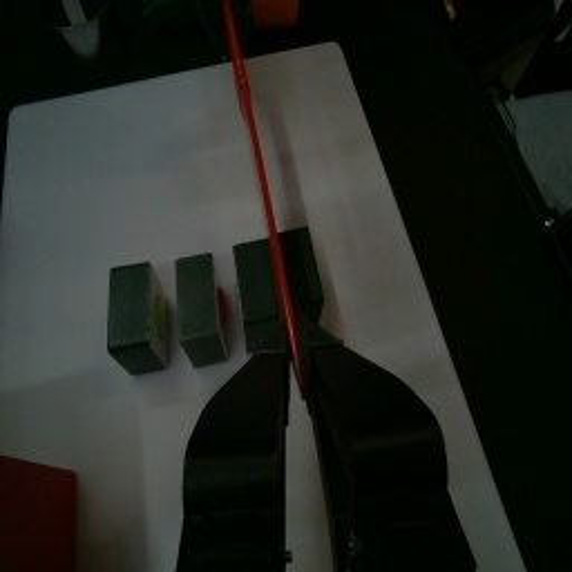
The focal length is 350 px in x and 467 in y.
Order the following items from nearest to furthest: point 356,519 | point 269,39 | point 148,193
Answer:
point 356,519, point 148,193, point 269,39

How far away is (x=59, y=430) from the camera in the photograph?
0.200m

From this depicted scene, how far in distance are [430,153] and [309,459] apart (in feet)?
0.625

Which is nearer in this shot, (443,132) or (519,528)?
(519,528)

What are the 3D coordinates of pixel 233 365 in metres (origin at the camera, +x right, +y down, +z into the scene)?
(-0.033, 0.036, 0.211)

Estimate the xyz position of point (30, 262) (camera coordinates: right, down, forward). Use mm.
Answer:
(-179, -13, 237)

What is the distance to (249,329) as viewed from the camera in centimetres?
18.5

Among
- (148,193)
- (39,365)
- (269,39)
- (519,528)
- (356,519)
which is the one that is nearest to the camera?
(356,519)

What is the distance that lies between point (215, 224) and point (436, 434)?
19.9 centimetres

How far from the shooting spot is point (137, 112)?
279mm

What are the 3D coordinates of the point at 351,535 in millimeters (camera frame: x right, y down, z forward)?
(13, 39, 71)

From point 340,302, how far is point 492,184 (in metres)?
0.136

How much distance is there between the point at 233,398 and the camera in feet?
0.287

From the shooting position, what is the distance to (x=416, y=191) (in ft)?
0.823

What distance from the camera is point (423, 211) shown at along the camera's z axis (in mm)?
245

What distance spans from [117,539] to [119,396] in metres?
0.058

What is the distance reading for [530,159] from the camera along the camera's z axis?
0.255m

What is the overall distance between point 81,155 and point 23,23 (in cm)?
14.4

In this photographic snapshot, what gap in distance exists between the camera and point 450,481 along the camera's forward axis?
18.8 cm

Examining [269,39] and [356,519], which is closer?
[356,519]

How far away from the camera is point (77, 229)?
9.63 inches

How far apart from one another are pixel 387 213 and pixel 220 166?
126 millimetres

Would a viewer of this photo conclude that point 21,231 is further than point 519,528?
Yes
